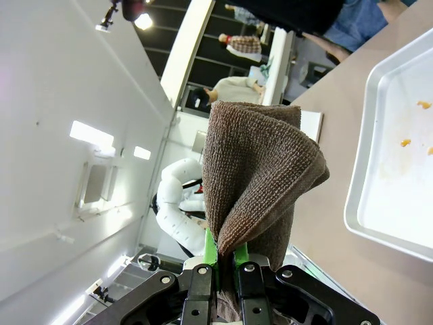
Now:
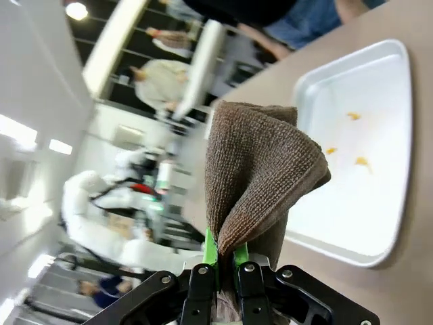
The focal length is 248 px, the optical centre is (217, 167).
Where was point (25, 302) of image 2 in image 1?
[96, 293]
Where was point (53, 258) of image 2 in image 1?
[130, 258]
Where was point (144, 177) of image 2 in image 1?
hidden
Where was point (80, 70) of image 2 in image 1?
[157, 79]
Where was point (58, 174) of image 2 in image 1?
[139, 178]
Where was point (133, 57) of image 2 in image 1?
[208, 64]
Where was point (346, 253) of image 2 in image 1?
[417, 248]
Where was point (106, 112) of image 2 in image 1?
[185, 119]
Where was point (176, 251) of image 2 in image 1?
hidden
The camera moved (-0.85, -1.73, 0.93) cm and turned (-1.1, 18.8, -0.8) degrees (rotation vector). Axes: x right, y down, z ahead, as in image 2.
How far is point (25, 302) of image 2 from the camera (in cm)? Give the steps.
In image 1: (96, 293)
Lens distortion: too large to triangulate
Depth: about 45.1 cm
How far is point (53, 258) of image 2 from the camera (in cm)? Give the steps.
In image 1: (130, 258)
Lens distortion: too large to triangulate
Depth: about 464.9 cm
